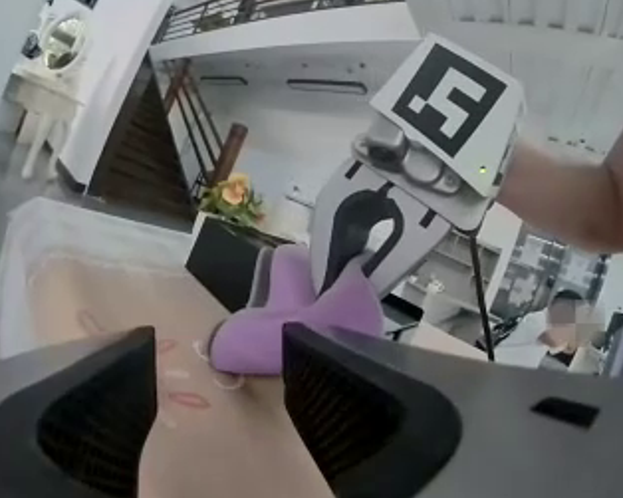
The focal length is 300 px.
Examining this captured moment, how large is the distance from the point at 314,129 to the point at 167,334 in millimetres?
3929

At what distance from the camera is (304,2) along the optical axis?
2949 millimetres

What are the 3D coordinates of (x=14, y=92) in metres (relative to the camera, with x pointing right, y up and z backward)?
(-2.202, 1.118, -1.326)

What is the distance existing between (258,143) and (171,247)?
4018mm

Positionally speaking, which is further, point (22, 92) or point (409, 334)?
point (22, 92)

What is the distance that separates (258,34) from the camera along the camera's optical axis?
10.033 ft

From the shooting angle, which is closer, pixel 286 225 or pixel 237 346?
pixel 237 346

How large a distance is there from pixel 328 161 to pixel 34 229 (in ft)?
12.04

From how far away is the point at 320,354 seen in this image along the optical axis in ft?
0.28

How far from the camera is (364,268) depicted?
0.22 meters

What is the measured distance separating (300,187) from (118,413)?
3.86m

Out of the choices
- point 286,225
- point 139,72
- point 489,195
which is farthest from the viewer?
point 286,225

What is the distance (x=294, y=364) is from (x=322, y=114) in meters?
4.08

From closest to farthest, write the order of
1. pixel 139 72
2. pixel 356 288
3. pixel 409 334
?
pixel 356 288, pixel 409 334, pixel 139 72

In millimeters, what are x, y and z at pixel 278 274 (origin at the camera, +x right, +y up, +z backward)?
(-26, -21, -243)

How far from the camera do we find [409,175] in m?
0.20

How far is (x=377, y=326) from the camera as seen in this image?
20.6 centimetres

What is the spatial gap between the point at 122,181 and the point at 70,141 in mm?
696

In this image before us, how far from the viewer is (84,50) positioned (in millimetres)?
1789

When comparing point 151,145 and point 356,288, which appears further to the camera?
point 151,145

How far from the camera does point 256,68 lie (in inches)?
160.35

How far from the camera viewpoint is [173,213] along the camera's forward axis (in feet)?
10.40

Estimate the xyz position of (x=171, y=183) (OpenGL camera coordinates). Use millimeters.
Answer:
(-1661, 757, -3255)
